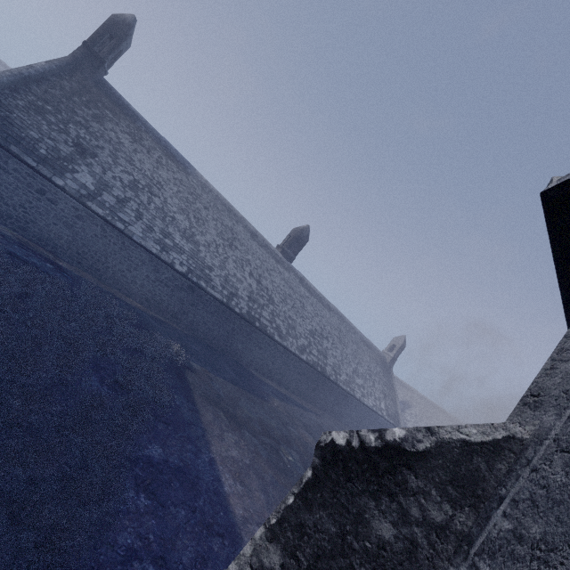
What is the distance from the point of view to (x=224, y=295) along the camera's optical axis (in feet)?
62.5

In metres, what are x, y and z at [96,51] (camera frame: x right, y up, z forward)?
(-11.60, 14.39, 17.55)

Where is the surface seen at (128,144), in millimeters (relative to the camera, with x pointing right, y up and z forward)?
(-9503, 8529, 17328)

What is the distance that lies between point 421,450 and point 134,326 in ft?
44.5

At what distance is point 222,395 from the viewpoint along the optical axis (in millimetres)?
13234

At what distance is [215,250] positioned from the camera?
65.6 ft

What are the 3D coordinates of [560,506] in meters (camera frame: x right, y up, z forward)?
(1.50, -1.21, 1.55)

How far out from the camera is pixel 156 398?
8703mm

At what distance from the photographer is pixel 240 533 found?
679 cm

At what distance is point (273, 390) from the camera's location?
68.1 feet

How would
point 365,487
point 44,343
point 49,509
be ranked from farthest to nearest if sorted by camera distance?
1. point 44,343
2. point 49,509
3. point 365,487

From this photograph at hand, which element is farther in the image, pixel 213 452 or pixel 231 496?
pixel 213 452

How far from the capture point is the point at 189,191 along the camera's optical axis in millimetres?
20219

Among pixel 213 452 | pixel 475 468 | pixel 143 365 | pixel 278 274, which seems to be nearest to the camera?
pixel 475 468

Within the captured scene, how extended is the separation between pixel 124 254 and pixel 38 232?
361 cm

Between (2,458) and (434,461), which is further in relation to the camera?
(2,458)

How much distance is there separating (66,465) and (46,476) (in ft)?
2.82

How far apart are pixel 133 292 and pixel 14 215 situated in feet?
19.8

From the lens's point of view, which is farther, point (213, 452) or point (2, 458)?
point (213, 452)

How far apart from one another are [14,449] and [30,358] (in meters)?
2.52

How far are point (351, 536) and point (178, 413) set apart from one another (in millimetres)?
8590

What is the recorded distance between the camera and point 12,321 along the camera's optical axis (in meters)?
6.96

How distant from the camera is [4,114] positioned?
490 inches
